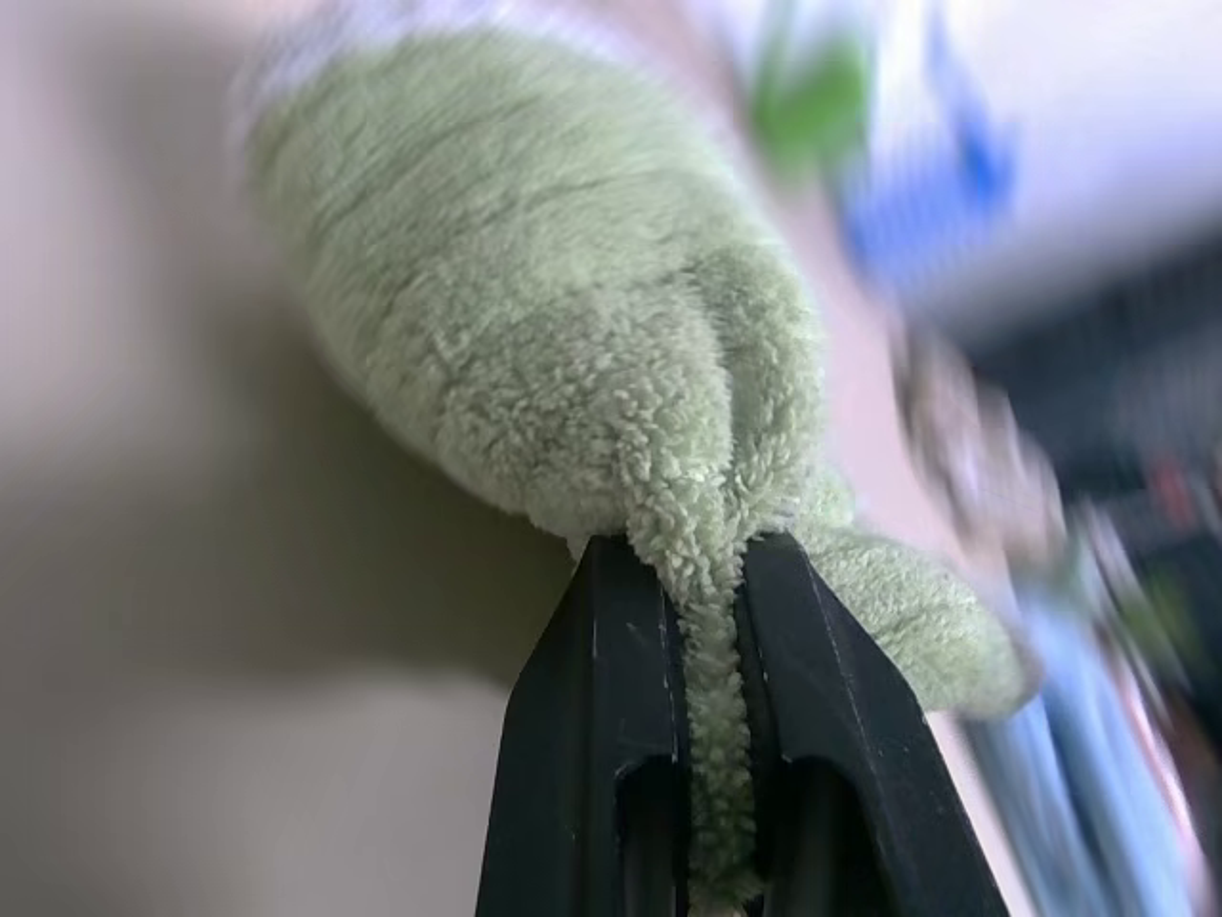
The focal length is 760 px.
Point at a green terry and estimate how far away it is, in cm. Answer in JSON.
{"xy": [556, 304], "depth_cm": 8.5}
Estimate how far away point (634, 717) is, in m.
0.060
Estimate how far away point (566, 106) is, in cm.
10.2
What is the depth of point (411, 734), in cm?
11.1
